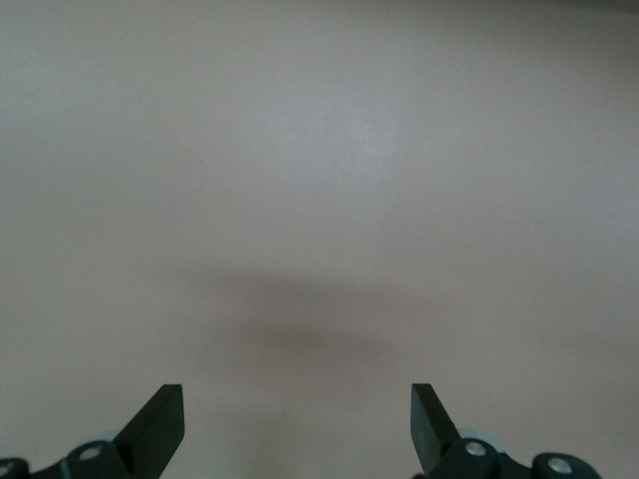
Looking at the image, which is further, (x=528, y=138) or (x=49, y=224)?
(x=49, y=224)

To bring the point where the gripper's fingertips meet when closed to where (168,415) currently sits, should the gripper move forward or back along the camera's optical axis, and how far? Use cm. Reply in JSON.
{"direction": "back", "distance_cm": 2.7}

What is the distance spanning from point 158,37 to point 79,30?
0.377ft

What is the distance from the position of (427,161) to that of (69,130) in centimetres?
53.0

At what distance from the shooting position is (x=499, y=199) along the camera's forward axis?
56.2cm

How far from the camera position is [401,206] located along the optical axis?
568 mm

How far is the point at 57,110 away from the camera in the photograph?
56.5 centimetres

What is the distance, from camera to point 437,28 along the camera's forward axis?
535 millimetres

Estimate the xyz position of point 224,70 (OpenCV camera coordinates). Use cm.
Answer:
(-14.1, -24.8, 55.1)

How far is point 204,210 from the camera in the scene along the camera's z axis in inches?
22.75

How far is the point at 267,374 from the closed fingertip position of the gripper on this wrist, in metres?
0.470

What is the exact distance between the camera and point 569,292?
57.5 cm

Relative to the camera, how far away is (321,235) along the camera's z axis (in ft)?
1.895

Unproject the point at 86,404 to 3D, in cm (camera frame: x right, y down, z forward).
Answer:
(-38.2, 26.0, 61.9)

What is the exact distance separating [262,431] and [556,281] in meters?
0.510

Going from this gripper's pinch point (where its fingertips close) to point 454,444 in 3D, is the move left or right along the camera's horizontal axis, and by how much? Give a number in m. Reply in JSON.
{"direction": "right", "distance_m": 0.048}

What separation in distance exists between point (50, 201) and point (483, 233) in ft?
2.141

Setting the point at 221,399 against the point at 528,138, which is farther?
the point at 221,399

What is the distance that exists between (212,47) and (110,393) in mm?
557

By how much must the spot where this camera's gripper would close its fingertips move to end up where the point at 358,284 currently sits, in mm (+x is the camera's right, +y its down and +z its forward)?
(65, 0, 421)

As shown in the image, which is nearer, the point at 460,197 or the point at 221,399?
the point at 460,197

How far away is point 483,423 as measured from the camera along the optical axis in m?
0.601

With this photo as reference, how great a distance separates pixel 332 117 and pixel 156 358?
0.460 meters

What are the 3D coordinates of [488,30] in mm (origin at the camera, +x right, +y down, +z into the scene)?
(231, -297, 533)

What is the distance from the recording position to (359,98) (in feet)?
1.803
